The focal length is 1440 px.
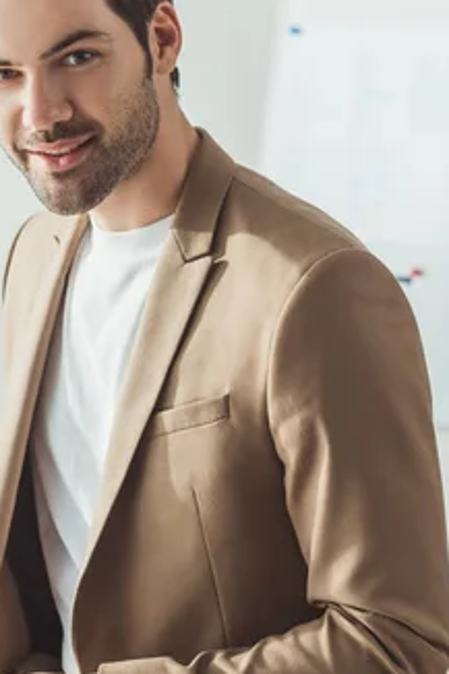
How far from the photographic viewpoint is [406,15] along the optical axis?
315 cm

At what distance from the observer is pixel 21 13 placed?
139 cm

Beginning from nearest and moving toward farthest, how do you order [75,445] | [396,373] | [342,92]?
[396,373], [75,445], [342,92]

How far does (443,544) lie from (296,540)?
14 cm

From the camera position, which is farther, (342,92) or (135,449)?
(342,92)

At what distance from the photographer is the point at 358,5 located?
3152 millimetres

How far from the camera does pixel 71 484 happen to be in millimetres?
1499

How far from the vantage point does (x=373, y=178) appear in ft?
10.4

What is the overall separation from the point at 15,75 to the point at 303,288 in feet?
1.28

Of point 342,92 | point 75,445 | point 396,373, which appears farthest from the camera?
point 342,92

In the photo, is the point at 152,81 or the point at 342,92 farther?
the point at 342,92

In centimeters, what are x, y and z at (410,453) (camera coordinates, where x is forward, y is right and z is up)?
(126, 16, -10)

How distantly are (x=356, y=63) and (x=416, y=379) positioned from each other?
1979 mm

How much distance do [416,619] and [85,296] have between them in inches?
20.9

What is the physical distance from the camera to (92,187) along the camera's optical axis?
1.45 metres

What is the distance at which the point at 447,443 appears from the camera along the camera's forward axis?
3.46 metres

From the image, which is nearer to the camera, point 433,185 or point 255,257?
point 255,257

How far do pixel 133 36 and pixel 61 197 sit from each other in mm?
179

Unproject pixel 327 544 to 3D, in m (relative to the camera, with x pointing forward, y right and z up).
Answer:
(1.25, 0.09, -0.18)

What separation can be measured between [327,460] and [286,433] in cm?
5

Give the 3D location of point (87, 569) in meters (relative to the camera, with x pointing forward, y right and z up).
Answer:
(1.36, -0.13, -0.22)

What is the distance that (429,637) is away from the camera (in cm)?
127

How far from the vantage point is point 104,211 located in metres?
1.53
